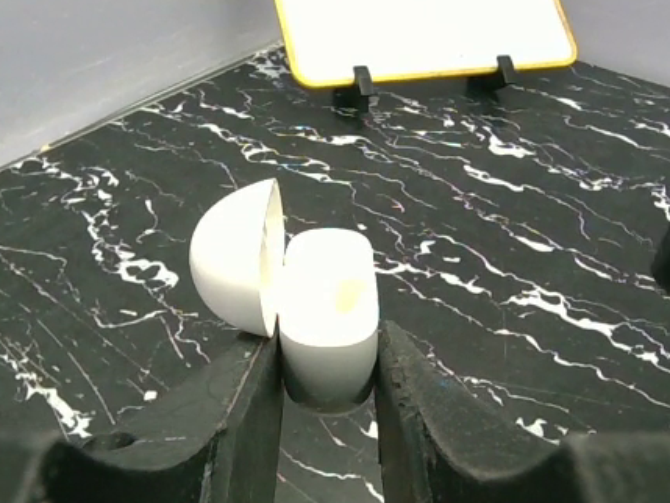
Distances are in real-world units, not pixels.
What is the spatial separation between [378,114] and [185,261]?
0.831 ft

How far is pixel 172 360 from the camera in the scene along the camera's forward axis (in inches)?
13.28

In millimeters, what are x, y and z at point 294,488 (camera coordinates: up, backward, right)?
(-110, -282, -19)

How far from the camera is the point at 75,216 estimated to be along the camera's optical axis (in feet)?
1.422

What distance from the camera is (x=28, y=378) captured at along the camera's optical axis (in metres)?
0.323

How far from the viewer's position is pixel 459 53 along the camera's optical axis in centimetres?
58.9

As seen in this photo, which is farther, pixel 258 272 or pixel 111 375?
pixel 111 375

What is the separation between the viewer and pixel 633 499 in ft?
0.101

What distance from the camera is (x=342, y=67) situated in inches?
21.83

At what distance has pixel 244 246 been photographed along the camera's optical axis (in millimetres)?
120

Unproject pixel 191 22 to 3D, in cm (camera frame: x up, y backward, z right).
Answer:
(23.2, -62.1, -14.6)

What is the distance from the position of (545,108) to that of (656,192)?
0.150m

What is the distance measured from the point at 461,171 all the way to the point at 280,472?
299 millimetres

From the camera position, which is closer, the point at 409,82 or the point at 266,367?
the point at 266,367

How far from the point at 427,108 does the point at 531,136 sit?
0.100m

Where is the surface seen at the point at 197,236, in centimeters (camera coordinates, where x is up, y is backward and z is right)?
(0.3, -12.6, -2.8)

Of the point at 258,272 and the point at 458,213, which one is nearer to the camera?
the point at 258,272

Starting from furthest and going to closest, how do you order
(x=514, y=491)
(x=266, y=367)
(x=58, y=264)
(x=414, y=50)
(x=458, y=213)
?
(x=414, y=50) → (x=458, y=213) → (x=58, y=264) → (x=266, y=367) → (x=514, y=491)

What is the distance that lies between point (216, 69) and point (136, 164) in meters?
0.191

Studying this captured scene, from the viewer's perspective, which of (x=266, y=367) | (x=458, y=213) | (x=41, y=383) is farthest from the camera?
(x=458, y=213)

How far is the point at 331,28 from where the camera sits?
56.5 centimetres

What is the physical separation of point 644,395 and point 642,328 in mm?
53

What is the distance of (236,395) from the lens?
0.094m
